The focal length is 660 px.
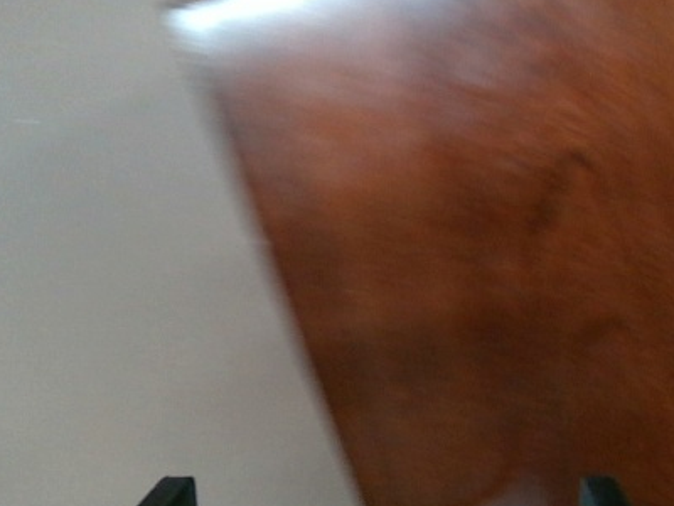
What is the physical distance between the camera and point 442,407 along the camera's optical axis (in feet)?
1.121

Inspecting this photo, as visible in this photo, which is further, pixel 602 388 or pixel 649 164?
pixel 602 388

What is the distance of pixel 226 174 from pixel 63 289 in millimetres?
172

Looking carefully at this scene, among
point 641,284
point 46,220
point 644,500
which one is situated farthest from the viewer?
point 46,220

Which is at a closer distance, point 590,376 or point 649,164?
point 649,164

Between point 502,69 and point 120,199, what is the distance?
0.356 m

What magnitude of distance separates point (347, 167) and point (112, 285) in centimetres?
32.6

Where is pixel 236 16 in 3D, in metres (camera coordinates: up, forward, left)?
(0.105, 0.298, 0.043)

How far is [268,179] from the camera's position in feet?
1.038

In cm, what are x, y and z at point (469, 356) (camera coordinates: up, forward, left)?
(-5.4, 33.2, -6.9)

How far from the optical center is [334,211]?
31.7 cm

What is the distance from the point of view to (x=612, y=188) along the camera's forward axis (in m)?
0.301

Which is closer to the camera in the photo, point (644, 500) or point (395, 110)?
point (395, 110)

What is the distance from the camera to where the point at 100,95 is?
524mm

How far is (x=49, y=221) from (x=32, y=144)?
0.062m

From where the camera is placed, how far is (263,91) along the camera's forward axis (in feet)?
1.002

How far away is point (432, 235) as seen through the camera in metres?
0.316

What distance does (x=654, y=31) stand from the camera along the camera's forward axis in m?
0.281

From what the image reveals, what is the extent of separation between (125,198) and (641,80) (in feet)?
1.319

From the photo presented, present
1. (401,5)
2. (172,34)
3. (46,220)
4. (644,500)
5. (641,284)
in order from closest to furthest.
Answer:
(401,5)
(641,284)
(644,500)
(172,34)
(46,220)

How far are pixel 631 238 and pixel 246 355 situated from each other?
359 mm

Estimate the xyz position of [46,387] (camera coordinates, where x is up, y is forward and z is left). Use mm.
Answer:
(-118, 599, 251)

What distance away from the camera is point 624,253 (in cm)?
31.0
